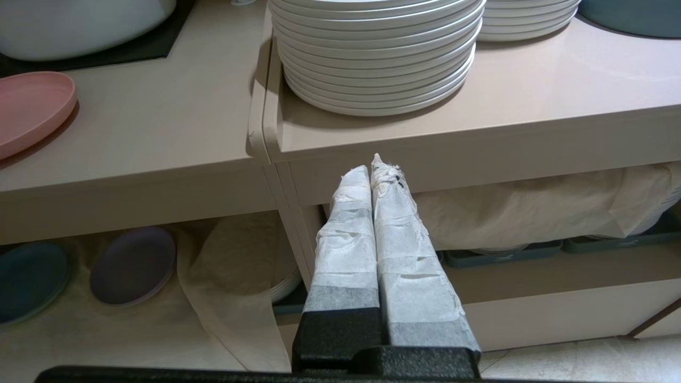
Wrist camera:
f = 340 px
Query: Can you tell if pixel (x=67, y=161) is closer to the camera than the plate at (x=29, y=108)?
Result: yes
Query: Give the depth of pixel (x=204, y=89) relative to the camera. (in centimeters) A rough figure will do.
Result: approx. 47 cm
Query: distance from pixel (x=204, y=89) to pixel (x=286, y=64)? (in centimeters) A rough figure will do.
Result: approx. 14 cm
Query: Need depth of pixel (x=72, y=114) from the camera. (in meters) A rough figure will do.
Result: approx. 0.46 m
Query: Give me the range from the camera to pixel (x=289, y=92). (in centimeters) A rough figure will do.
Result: approx. 43 cm
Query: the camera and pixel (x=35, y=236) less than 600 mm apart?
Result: yes
